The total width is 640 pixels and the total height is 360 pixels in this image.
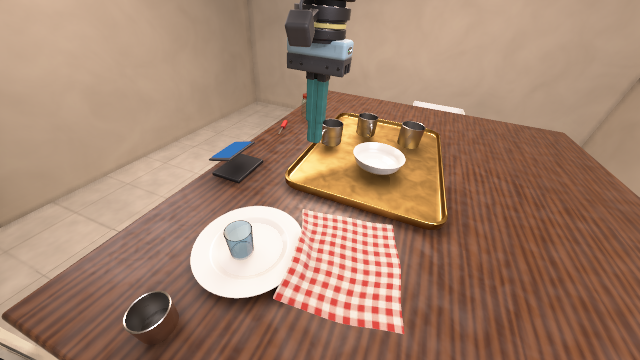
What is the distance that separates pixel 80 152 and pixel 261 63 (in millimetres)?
2280

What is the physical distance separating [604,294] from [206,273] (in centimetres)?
89.8

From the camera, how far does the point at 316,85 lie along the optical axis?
327 mm

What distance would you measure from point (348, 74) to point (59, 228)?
2.947m

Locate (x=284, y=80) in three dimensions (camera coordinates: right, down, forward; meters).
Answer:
(-0.498, -1.395, 3.218)

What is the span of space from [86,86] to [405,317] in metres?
2.373

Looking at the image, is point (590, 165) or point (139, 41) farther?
point (139, 41)

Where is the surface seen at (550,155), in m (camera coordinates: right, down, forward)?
(1.084, -0.115, 1.079)

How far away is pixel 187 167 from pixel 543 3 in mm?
3427

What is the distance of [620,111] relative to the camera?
2.099 meters

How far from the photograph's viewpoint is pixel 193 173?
200.4 centimetres

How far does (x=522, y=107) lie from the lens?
95.31 inches

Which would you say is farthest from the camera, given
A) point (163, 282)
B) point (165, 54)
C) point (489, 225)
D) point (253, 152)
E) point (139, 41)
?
point (165, 54)

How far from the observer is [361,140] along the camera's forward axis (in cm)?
104.8

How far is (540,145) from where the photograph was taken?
45.72 inches

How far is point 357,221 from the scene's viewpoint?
2.155 feet

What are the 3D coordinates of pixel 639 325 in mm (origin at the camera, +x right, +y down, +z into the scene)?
(664, 303, 477)

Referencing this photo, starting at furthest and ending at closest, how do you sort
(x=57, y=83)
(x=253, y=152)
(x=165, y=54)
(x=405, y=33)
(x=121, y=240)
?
(x=405, y=33) → (x=165, y=54) → (x=57, y=83) → (x=253, y=152) → (x=121, y=240)

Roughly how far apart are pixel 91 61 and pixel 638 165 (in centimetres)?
421.1

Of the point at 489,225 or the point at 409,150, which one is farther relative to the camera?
the point at 409,150

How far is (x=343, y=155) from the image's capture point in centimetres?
93.0

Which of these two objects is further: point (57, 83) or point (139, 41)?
point (139, 41)

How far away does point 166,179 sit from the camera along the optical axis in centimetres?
191.5
